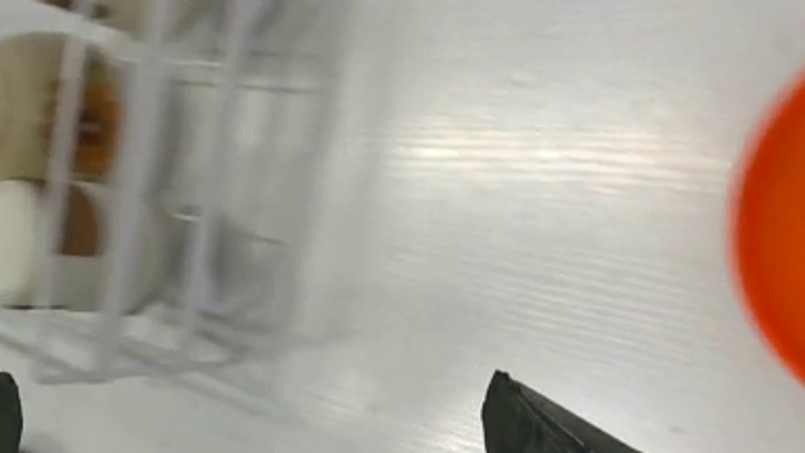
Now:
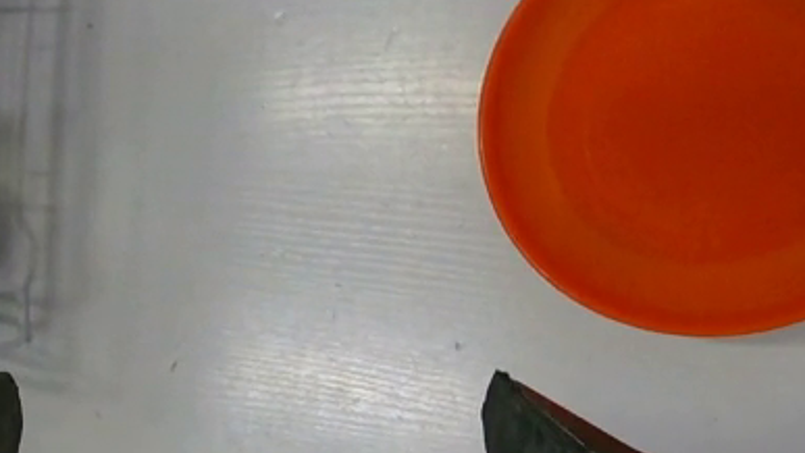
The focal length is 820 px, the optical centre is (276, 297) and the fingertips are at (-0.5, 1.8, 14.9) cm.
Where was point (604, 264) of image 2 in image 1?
out of view
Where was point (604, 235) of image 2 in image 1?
out of view
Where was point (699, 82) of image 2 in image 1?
out of view
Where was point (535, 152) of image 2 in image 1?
[790, 238]
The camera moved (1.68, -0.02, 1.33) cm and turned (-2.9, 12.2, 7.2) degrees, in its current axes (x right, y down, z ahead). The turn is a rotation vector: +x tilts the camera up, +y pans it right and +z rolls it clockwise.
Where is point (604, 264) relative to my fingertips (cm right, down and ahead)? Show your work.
In image 1: out of view, so can't triangulate
Depth by eye ≈ 30.4 cm
Right of the camera = (x - centre x) * depth / focal length = (604 - 276) * 30.4 / 820 = 12.2 cm
Down from the camera = (y - centre y) * depth / focal length = (264 - 297) * 30.4 / 820 = -1.2 cm
Offset = (right, down, depth) - fingertips = (12.2, -1.2, 30.4) - (-0.5, 1.8, 14.9) = (12.7, -3.0, 15.5) cm
Between the fingers? no
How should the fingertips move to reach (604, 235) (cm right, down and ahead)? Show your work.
In image 1: out of view, so can't triangulate
Depth by eye ≈ 30.8 cm
Right of the camera = (x - centre x) * depth / focal length = (604 - 276) * 30.8 / 820 = 12.3 cm
Down from the camera = (y - centre y) * depth / focal length = (235 - 297) * 30.8 / 820 = -2.3 cm
Offset = (right, down, depth) - fingertips = (12.3, -2.3, 30.8) - (-0.5, 1.8, 14.9) = (12.8, -4.1, 15.9) cm
Between the fingers? no
